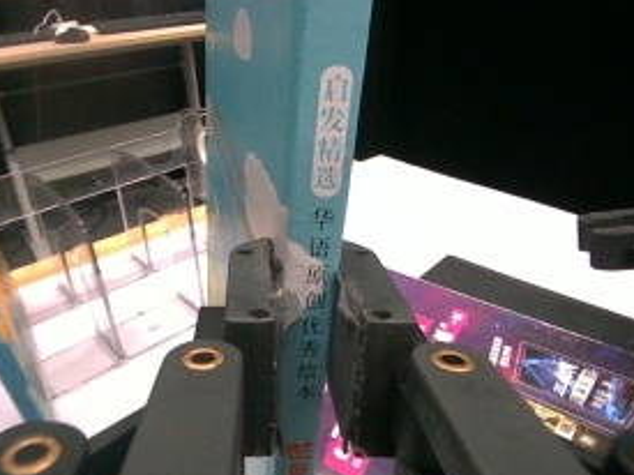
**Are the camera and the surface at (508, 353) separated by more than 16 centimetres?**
Yes.

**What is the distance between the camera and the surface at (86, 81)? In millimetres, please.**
1856 millimetres.

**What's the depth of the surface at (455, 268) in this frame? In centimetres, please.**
43.3 centimetres.

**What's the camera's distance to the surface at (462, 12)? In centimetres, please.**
147.9 centimetres.

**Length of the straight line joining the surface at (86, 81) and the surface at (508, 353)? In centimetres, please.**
195.4 centimetres.

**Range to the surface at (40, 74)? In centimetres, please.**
173.5 centimetres.

